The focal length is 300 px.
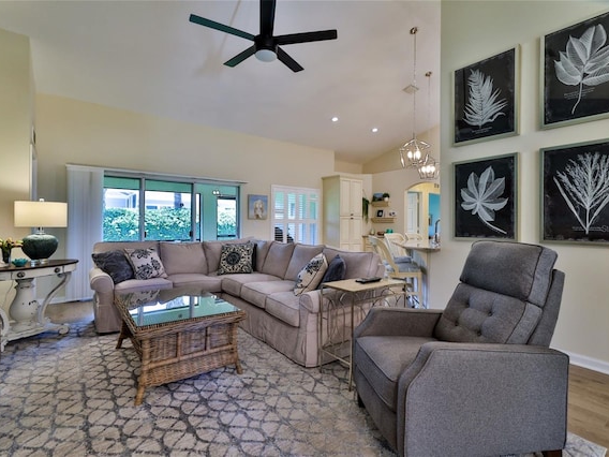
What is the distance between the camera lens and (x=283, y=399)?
6.71ft

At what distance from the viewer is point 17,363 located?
250 centimetres

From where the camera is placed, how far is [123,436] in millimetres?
1664

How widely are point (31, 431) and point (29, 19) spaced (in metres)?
3.96

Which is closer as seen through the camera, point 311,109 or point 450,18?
point 450,18

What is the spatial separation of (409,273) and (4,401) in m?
3.82

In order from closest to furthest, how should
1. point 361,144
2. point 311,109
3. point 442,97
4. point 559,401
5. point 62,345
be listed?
point 559,401 < point 62,345 < point 442,97 < point 311,109 < point 361,144

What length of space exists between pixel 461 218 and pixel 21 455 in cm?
375

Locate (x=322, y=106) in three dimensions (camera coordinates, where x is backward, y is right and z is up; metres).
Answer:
(-5.82, 0.33, 2.32)

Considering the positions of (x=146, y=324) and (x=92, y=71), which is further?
(x=92, y=71)

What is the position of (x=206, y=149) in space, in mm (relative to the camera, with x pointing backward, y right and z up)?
(-5855, -1909, 1529)

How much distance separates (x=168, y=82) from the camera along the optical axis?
178 inches

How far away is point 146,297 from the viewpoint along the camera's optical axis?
2787 mm

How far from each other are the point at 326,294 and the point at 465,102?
247cm

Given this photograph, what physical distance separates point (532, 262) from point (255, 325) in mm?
2462

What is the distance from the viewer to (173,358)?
7.11 feet

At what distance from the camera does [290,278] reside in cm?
381

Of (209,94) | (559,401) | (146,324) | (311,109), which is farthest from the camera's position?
(311,109)

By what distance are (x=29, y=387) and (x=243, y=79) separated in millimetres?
4452

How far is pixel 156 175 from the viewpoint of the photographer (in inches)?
204

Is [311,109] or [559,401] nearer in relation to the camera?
[559,401]

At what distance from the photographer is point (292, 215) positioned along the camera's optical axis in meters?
7.18

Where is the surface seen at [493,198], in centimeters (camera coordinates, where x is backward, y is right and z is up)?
(-298, 182, 28)
